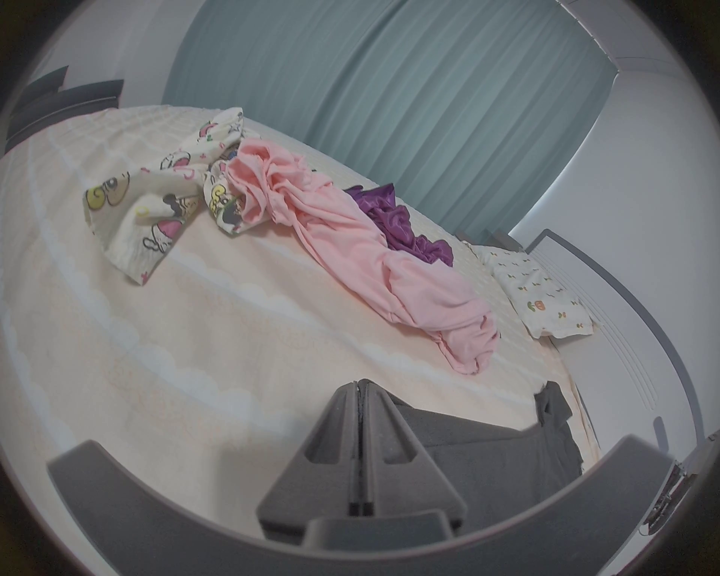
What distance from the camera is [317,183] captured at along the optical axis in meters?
0.247

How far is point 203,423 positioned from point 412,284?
197mm

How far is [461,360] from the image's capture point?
0.210m

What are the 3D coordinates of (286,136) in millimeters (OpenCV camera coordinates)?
(-382, -793, 820)

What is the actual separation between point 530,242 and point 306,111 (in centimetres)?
170.6

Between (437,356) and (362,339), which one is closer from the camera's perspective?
(362,339)

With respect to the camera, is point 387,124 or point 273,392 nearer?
point 273,392

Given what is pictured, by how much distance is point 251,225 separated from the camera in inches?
7.14

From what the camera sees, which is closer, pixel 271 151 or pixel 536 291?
pixel 271 151

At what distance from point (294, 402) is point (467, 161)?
1.528 meters

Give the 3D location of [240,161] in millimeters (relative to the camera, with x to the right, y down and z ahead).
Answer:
(-111, -118, 144)

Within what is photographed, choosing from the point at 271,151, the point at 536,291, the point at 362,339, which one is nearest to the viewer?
the point at 362,339

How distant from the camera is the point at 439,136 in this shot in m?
0.993

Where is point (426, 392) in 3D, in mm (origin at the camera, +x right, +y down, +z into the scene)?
(63, 97, 162)

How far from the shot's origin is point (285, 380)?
0.112m

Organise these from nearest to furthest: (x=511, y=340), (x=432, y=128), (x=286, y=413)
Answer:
1. (x=286, y=413)
2. (x=511, y=340)
3. (x=432, y=128)

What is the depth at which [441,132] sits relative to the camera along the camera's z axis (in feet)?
3.201

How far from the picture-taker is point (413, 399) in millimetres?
149

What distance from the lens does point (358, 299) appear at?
8.06 inches

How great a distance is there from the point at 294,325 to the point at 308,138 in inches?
55.42

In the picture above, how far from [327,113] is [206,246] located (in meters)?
1.359

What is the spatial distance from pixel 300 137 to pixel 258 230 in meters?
1.281

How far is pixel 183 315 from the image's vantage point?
10.0 centimetres
